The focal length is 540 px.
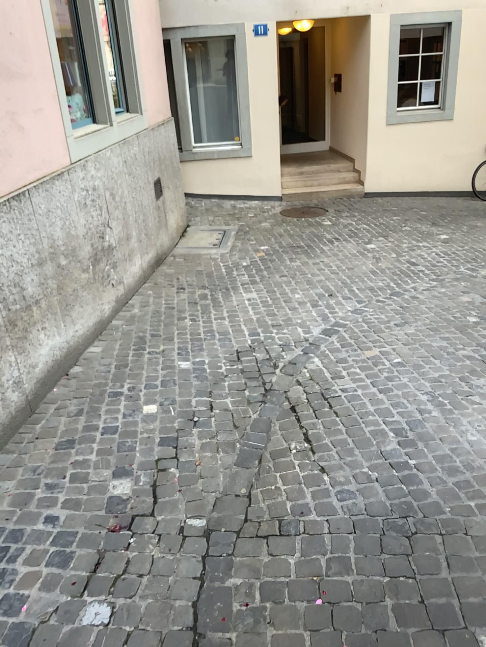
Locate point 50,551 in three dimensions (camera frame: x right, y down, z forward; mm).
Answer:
(-742, 912, 2102)

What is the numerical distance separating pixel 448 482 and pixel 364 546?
1.80 feet

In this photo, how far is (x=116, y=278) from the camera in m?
4.63

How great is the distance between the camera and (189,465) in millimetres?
2637

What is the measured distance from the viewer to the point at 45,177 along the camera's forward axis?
3383mm

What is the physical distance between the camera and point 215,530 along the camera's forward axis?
86.7 inches

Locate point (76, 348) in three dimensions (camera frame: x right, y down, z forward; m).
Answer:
(-1.13, 0.22, 3.69)

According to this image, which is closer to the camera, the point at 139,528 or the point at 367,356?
the point at 139,528

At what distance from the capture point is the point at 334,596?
1843mm

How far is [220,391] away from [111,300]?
159cm

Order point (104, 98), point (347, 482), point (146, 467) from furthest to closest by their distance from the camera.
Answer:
1. point (104, 98)
2. point (146, 467)
3. point (347, 482)

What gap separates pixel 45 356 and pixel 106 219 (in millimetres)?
1632

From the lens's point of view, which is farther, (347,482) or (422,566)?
(347,482)

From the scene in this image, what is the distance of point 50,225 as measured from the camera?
339cm

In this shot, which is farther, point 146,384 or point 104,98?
point 104,98

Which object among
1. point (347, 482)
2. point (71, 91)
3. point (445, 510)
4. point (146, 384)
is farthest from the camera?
point (71, 91)

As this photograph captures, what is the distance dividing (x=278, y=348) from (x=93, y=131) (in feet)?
7.97

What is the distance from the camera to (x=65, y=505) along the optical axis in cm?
236

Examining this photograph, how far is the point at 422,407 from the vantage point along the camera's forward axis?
300 centimetres

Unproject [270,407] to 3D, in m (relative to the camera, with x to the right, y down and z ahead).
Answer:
(0.17, 0.53, 3.14)

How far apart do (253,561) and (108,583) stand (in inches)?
20.8

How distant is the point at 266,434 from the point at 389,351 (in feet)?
4.39

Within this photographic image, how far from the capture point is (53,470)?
2.59m
